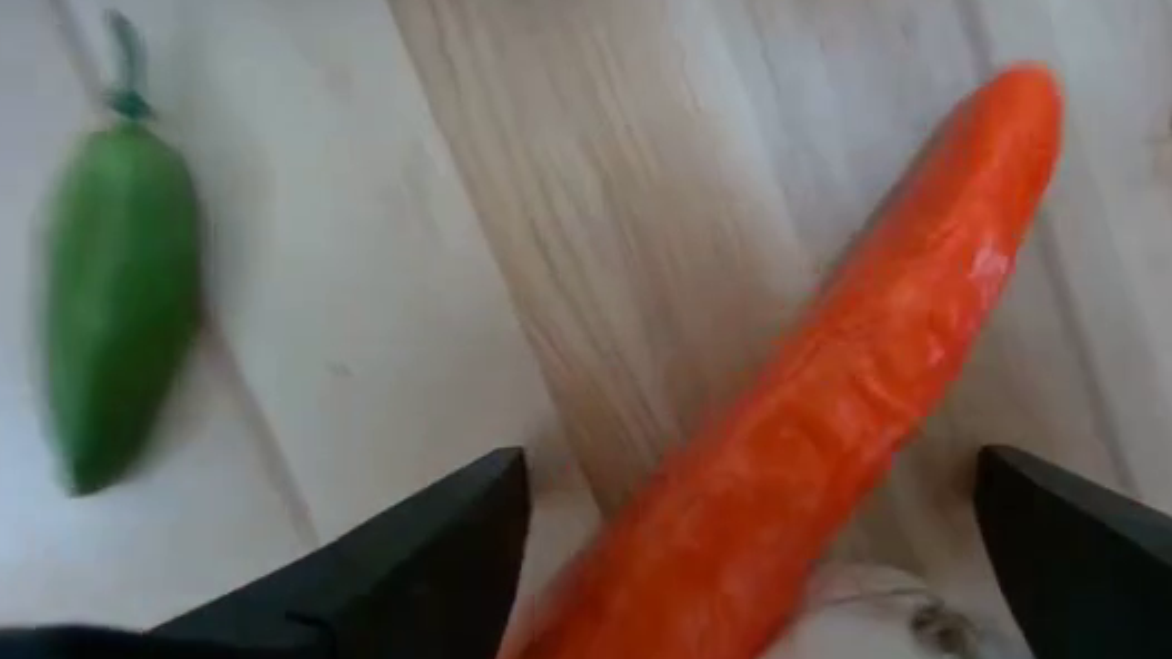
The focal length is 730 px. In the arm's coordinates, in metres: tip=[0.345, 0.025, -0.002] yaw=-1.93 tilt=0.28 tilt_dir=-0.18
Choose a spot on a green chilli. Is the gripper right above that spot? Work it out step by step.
Green chilli: pixel (125, 230)
Spot straight below the gripper: (755, 479)
Gap right in the image ≈ -0.088 m
Gap up in the image ≈ 0.036 m
Image right, in the arm's axes = (cos(yaw), sin(yaw)) = (cos(-1.93), sin(-1.93)) = (-0.352, -0.936)
Image up, in the arm's axes = (-sin(yaw), cos(yaw)) = (0.936, -0.352)
Move = gap right × image right + gap up × image up = -0.088 × (-0.352, -0.936) + 0.036 × (0.936, -0.352) = (0.065, 0.070) m
Goal = tip + move = (0.345, 0.025) + (0.065, 0.070) = (0.410, 0.095) m
Distance to move = √(0.065² + 0.070²) = 0.096 m
Lined up (within 0.02 m)? 0.096 ≥ 0.02, so no
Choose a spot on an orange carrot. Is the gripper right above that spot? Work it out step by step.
Orange carrot: pixel (674, 600)
Spot straight below the gripper: (755, 479)
Gap right in the image ≈ -0.010 m
Gap up in the image ≈ -0.007 m
Image right, in the arm's axes = (cos(yaw), sin(yaw)) = (cos(-1.93), sin(-1.93)) = (-0.352, -0.936)
Image up, in the arm's axes = (-sin(yaw), cos(yaw)) = (0.936, -0.352)
Move = gap right × image right + gap up × image up = -0.010 × (-0.352, -0.936) + (-0.007) × (0.936, -0.352) = (-0.003, 0.012) m
Goal = tip + move = (0.345, 0.025) + (-0.003, 0.012) = (0.342, 0.037) m
Distance to move = √((-0.003)² + 0.012²) = 0.012 m
Lined up (within 0.02 m)? 0.012 < 0.02, so yes
